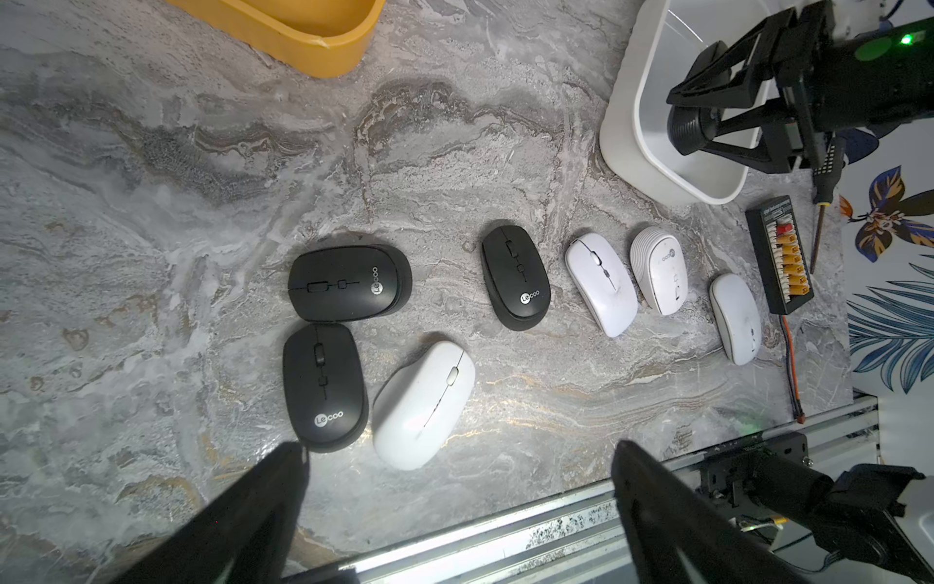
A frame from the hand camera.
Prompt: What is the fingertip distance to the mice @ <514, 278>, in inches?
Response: 8.7 in

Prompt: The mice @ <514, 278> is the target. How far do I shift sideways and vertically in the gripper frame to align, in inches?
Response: right by 2.0 in, down by 1.9 in

